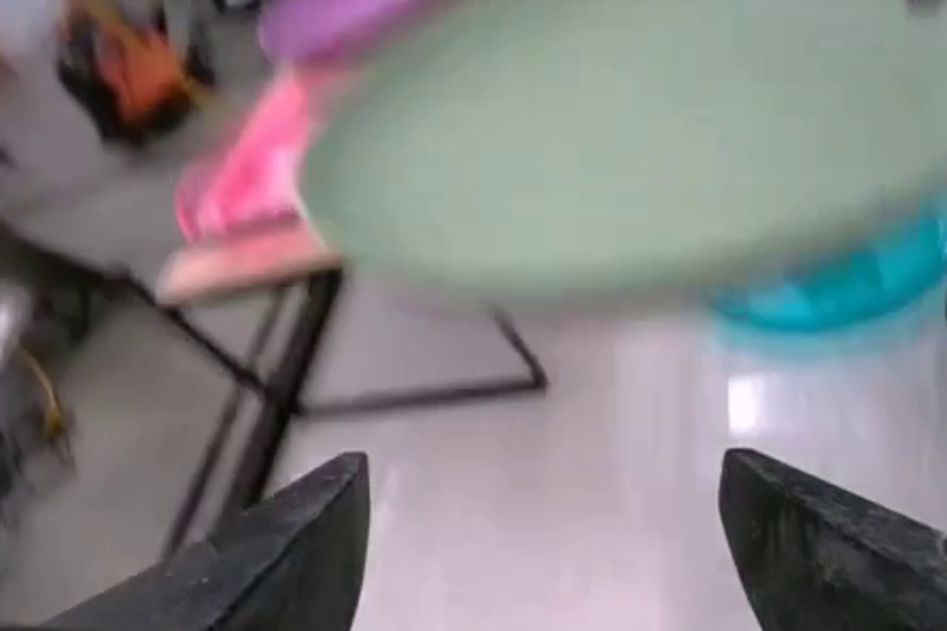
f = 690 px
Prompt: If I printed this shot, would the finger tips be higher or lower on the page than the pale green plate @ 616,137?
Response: Lower

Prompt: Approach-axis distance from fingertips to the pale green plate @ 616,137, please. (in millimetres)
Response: About 122 mm

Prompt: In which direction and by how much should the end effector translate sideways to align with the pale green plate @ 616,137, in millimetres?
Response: 30 mm right

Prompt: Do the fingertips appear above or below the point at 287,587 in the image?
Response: Above

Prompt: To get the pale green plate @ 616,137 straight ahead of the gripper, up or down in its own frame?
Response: Up

